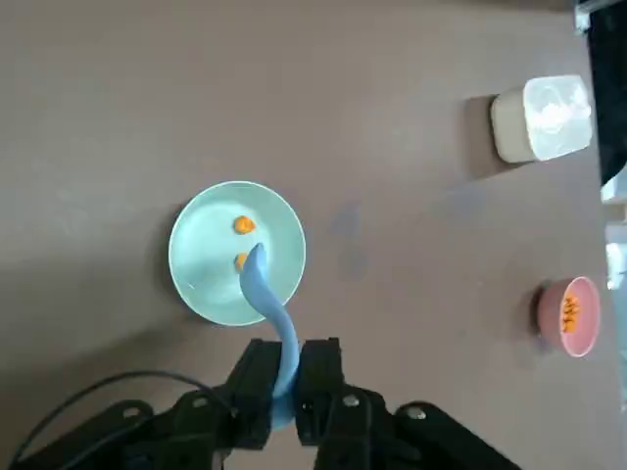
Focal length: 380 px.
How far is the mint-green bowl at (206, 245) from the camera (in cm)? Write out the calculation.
Physical size: about 12.1 cm
Opposite edges: (237, 181), (237, 325)
Size in pixels = 325 - 181 = 144 px
Depth = focal length * physical size / size in pixels = 380 * 12.1 / 144 = 31.9 cm
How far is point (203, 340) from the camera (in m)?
0.340
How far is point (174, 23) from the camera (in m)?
0.327
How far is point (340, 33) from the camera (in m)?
0.428
